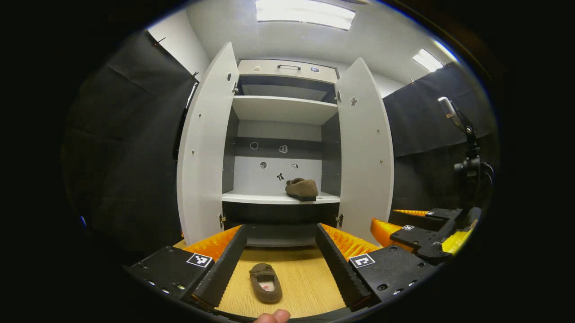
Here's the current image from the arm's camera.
The distance between the lens and pixel column 236, row 238 is 11.2 cm.
Looking through the camera, pixel column 195, row 97 is about 23.2 cm away.
Between pixel column 323, row 267 and pixel column 244, row 71, the one that comes first in depth is pixel column 323, row 267.
From pixel column 200, row 246 to pixel column 263, row 100 it is 57.3 cm.
The range from the camera to pixel column 242, row 177 is 72.0 cm.
The camera sees pixel column 263, row 100 at a depth of 52.3 cm.
The 3D distance between pixel column 323, row 267 and pixel column 195, row 97 comes to 69.3 cm.
Measured point to point, pixel column 236, row 238 and pixel column 244, row 71 are 70.4 cm apart.
